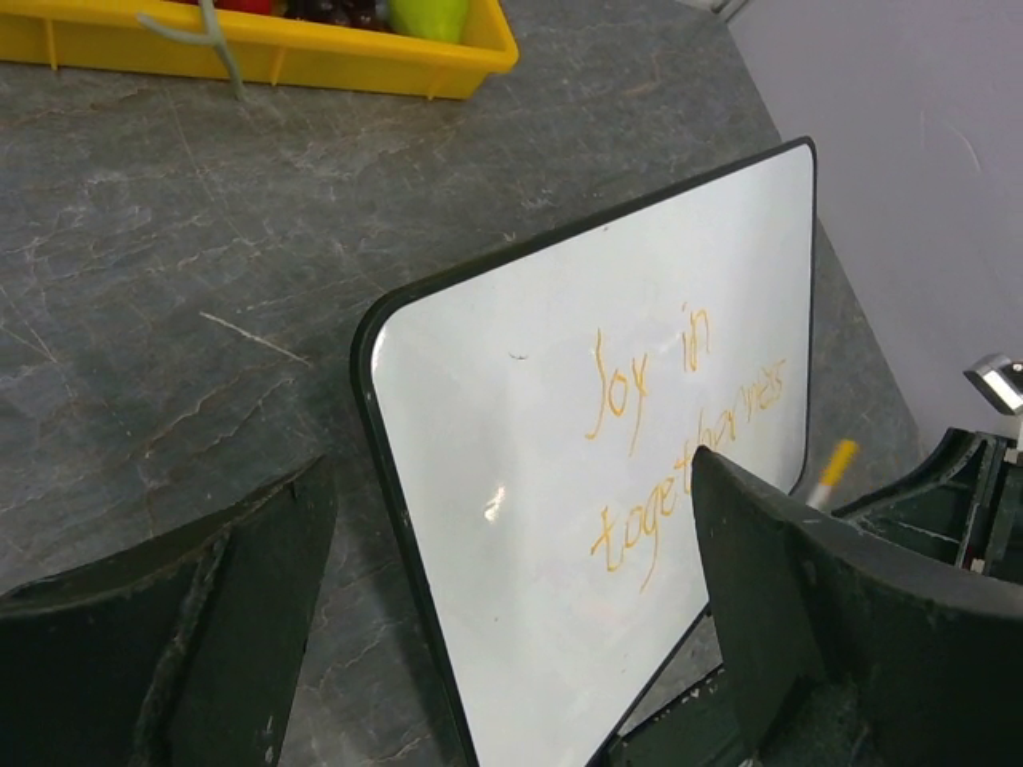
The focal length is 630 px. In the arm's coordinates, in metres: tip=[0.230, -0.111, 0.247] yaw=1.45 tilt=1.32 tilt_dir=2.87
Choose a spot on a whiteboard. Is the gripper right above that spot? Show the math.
Whiteboard: pixel (541, 384)
Where the gripper would land: (387, 530)
Gap right in the image ≈ 0.059 m
Gap up in the image ≈ 0.065 m
Image right, in the arm's axes = (cos(yaw), sin(yaw)) = (cos(1.45), sin(1.45)) = (0.121, 0.993)
Image up, in the arm's axes = (-sin(yaw), cos(yaw)) = (-0.993, 0.121)
Move = gap right × image right + gap up × image up = 0.059 × (0.121, 0.993) + 0.065 × (-0.993, 0.121) = (-0.057, 0.066) m
Target = tip + move = (0.230, -0.111) + (-0.057, 0.066) = (0.173, -0.045) m
Length of the move = √((-0.057)² + 0.066²) = 0.087 m
Lined up (within 0.02 m)? 0.087 ≥ 0.02, so no
